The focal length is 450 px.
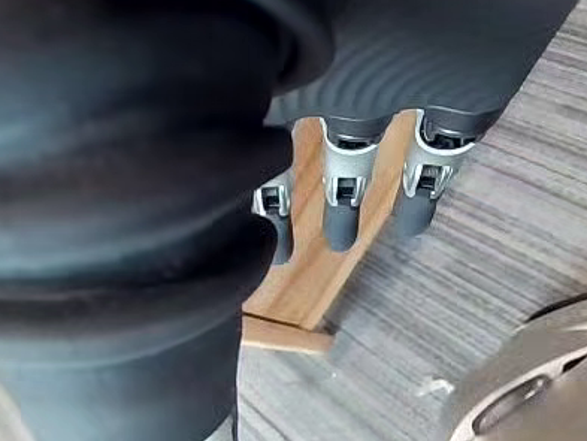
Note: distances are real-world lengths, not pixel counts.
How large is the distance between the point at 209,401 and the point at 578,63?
2.065ft

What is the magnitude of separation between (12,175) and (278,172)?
0.109 feet

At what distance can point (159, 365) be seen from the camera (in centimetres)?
6.0

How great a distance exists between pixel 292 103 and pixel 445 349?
1.701ft

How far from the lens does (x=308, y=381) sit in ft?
1.979

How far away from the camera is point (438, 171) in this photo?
0.148 meters

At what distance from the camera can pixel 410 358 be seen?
0.550m

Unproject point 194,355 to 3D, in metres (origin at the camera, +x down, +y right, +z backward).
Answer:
(0.020, -0.014, -0.064)

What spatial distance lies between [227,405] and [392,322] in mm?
525

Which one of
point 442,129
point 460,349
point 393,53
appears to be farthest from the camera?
point 460,349

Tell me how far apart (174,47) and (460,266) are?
1.821 ft

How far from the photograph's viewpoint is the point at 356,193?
17.4 centimetres

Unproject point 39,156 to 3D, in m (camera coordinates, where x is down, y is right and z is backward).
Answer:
(-0.006, -0.026, -0.048)

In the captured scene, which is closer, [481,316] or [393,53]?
[393,53]

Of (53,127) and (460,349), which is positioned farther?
(460,349)

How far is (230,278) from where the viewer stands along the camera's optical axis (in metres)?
0.061

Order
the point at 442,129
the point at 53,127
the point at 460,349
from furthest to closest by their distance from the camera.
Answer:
1. the point at 460,349
2. the point at 442,129
3. the point at 53,127

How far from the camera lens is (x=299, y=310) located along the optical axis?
20.04 inches

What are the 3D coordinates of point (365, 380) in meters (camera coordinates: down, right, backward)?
(0.211, 0.095, -0.568)

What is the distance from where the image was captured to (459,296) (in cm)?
54.3

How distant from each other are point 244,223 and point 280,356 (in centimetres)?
60.0

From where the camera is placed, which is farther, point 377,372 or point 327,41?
point 377,372

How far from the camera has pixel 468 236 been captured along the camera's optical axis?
55.7 cm
